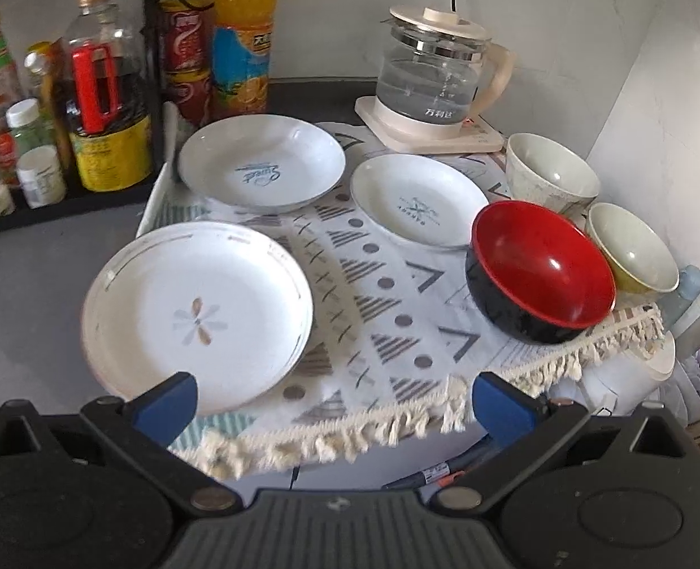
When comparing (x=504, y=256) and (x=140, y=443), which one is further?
(x=504, y=256)

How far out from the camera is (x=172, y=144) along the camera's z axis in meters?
0.445

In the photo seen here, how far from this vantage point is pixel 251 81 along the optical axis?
0.508 metres

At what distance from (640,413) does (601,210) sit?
0.499m

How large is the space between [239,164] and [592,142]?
3.472ft

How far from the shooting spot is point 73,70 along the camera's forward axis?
1.030ft

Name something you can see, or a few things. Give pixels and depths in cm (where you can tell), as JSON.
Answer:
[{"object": "patterned cloth", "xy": [386, 305], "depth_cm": 41.0}, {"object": "glass kettle", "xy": [435, 74]}]

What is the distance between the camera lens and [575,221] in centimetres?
56.3

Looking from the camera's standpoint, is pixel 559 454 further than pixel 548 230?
No

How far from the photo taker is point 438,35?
473mm

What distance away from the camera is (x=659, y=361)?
763 mm

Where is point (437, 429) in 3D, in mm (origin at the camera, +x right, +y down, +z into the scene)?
(80, 132, 363)

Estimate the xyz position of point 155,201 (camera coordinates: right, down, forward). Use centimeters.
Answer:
(-20.8, -8.8, 41.1)

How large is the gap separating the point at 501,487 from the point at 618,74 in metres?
1.218

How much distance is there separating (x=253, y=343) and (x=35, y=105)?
1.168ft

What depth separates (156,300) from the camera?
0.358m

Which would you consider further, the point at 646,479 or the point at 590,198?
the point at 590,198

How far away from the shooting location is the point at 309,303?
35.6 cm
